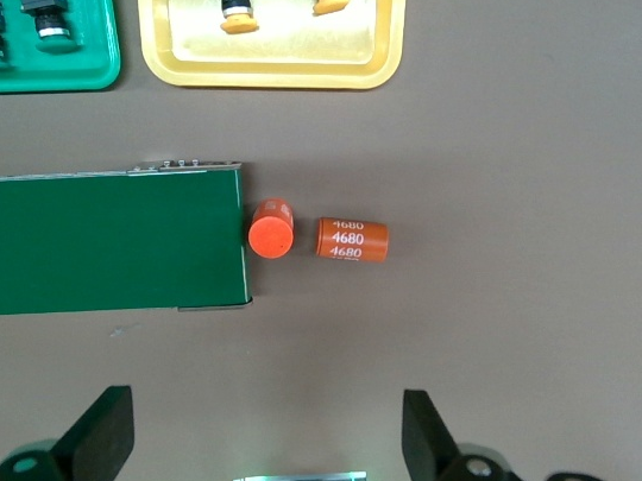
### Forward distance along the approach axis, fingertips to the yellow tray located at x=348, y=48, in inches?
14.2

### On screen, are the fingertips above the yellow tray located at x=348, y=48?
no

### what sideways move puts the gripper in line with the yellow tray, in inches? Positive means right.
+2.5

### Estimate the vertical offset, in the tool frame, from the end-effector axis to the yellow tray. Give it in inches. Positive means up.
+8.7

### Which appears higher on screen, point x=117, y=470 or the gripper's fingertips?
the gripper's fingertips

